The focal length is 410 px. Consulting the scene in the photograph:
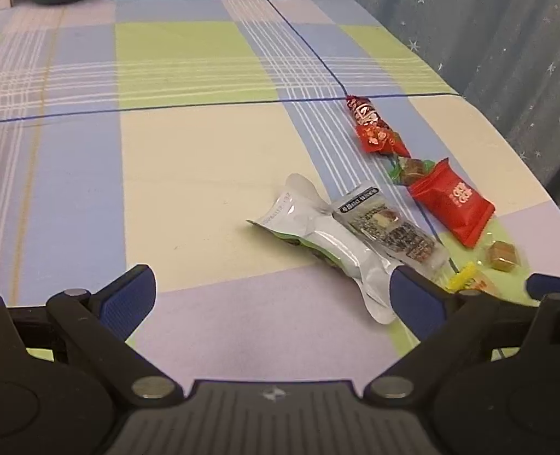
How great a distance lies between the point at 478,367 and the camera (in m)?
0.065

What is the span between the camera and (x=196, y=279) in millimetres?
239

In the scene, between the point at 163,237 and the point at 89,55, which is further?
the point at 89,55

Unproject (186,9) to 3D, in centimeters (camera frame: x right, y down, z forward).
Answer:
(-12.2, -27.8, 46.2)

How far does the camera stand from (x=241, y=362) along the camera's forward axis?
0.212 meters

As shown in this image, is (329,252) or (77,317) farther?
(329,252)

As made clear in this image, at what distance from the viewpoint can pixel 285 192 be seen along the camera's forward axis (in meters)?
0.283

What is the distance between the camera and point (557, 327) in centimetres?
7.8

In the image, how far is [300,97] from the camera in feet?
1.233

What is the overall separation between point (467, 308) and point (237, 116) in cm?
28.9

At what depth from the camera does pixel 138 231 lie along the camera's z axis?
25.1cm

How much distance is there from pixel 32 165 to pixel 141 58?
0.573 feet

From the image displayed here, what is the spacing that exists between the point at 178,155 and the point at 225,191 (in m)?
0.049

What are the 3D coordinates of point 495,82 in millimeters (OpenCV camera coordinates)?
(590, -374, 949)

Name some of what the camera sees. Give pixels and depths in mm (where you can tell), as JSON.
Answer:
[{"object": "dark-printed clear pack", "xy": [384, 229]}, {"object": "green-twist sweet", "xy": [412, 169], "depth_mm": 320}]

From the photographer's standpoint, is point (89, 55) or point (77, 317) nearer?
point (77, 317)

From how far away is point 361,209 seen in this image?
0.885ft

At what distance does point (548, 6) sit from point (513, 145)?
416mm
